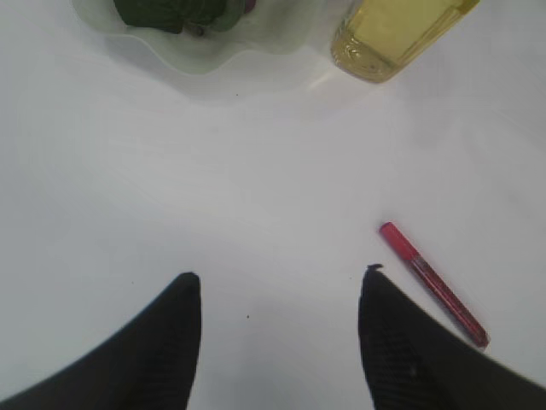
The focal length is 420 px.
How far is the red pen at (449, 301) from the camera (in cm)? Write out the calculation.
Physical size: about 13.0 cm
Opposite edges: (383, 225), (487, 344)
Apparent size = sqrt((487 - 383)^2 + (344 - 225)^2) = 158 px
Depth = focal length * physical size / apparent size = 420 * 13.0 / 158 = 34.6 cm
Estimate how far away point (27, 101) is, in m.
0.312
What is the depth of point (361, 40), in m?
0.323
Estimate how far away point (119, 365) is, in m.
0.074
